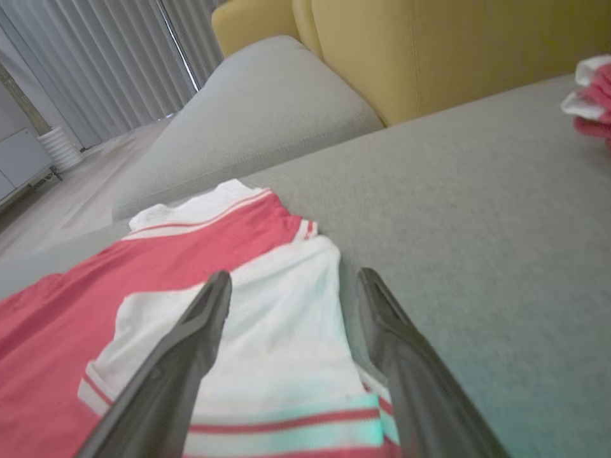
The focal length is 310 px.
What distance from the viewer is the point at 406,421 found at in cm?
6.6

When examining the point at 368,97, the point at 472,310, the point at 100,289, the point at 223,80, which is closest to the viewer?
the point at 472,310

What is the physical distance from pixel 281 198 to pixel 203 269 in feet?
0.332

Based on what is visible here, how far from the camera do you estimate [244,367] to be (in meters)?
0.146

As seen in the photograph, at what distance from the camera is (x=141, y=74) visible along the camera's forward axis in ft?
10.819

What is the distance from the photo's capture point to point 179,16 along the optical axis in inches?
121.33

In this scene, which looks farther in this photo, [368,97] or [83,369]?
[368,97]

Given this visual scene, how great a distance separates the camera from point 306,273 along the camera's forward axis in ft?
0.582

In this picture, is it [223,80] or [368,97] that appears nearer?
[368,97]

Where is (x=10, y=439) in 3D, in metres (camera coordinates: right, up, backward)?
(-0.165, -0.117, -0.151)

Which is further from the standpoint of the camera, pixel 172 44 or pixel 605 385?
pixel 172 44

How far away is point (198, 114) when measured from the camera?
83.6 cm

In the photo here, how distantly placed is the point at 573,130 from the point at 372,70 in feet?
1.396

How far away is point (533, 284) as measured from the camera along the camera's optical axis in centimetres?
14.8

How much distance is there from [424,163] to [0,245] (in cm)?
251.4

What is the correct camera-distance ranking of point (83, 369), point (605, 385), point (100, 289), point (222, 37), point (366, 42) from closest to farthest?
point (605, 385) → point (83, 369) → point (100, 289) → point (366, 42) → point (222, 37)

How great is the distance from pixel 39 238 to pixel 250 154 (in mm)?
1787

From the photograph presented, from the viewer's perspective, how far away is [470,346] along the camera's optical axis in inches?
5.25

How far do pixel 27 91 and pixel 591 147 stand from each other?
165.39 inches

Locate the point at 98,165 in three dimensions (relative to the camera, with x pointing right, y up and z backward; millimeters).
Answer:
(-1799, 554, -2668)

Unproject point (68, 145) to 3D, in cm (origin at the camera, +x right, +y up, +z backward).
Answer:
(-229.3, 80.9, -294.4)

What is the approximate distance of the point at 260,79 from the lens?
95.4 cm

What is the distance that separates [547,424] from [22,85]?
167.26 inches
